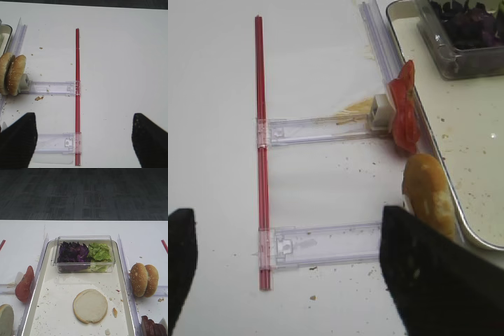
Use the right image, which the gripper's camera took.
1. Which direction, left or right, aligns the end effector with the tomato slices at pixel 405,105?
It's right for the tomato slices at pixel 405,105.
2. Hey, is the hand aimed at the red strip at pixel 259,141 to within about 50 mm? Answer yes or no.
No
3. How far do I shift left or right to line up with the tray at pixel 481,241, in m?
Best guess: 0.169 m to the right.
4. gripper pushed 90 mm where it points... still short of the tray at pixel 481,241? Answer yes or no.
Yes
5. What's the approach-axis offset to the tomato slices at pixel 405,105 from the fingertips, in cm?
Looks like 23.9 cm.
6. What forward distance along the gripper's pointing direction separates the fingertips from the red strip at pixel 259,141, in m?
The red strip at pixel 259,141: 0.277 m.
